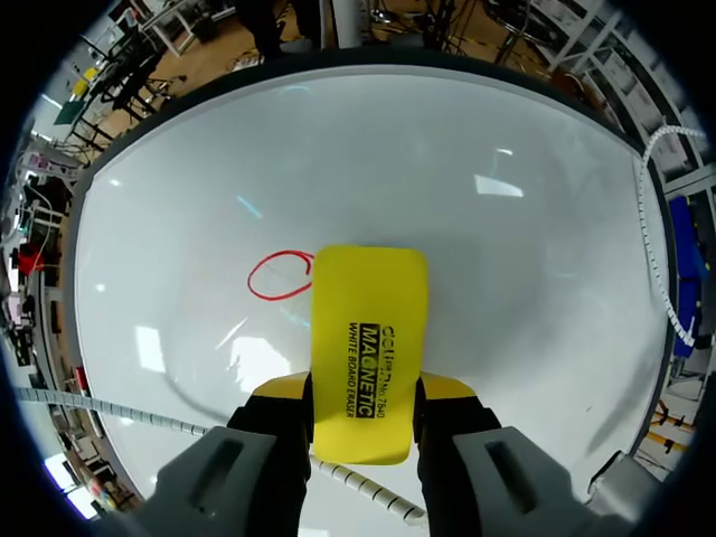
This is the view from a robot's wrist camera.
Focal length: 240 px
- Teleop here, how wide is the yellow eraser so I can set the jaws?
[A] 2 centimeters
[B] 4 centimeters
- B
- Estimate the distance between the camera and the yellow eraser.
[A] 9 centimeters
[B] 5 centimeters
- A
